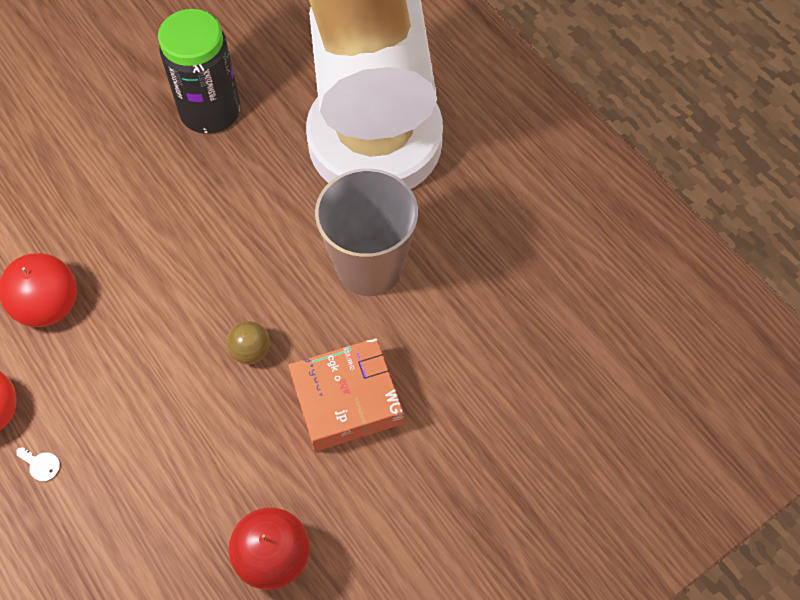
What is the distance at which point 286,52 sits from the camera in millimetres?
1151

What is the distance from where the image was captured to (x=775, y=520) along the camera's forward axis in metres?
1.803

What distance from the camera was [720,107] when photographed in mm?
2187

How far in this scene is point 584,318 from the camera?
1.008 metres

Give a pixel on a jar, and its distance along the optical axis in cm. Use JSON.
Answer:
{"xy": [199, 70], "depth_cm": 100.8}

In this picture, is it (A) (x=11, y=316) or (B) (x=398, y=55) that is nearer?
(B) (x=398, y=55)

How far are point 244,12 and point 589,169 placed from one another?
1.382ft

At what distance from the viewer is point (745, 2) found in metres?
2.312

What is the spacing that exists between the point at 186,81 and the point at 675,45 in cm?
150.8

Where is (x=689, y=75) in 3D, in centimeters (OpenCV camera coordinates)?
(60.8, -47.1, 222.4)

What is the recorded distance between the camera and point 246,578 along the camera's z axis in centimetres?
85.8

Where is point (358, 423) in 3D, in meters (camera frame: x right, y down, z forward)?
(-0.036, 0.108, 0.929)

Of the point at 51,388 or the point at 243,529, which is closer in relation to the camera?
the point at 243,529

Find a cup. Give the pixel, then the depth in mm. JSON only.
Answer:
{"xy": [367, 227], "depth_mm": 1027}

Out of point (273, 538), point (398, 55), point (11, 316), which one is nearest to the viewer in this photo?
point (273, 538)

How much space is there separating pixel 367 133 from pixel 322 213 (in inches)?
3.57

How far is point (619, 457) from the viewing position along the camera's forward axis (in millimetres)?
947

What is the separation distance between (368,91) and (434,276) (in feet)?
0.651

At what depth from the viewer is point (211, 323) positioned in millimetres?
1007
